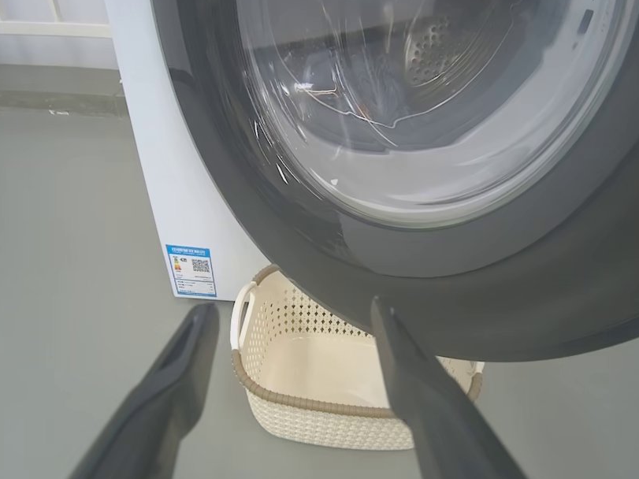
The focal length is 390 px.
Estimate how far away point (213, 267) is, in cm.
57.4
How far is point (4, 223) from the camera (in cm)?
77.0
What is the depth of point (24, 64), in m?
1.162
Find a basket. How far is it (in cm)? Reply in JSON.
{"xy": [304, 354], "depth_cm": 58.1}
